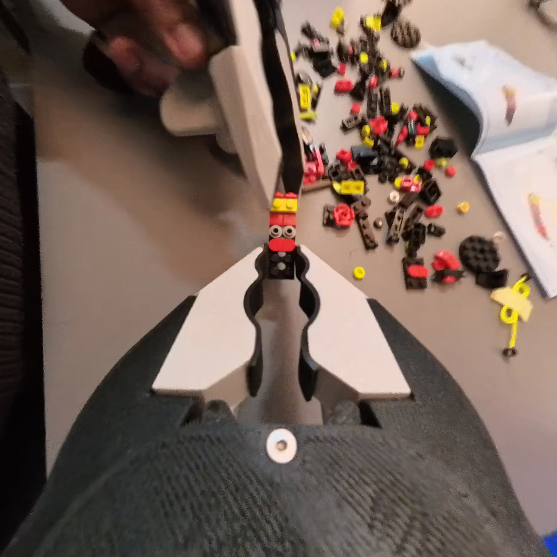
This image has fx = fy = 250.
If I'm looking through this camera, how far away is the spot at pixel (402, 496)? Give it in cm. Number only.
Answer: 4.4
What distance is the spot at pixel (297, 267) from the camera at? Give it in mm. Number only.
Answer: 126
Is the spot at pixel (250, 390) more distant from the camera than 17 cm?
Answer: no
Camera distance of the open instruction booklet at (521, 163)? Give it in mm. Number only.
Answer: 230
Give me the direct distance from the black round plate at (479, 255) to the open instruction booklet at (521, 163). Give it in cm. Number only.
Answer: 11.7
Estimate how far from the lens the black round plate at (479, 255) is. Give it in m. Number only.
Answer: 0.198
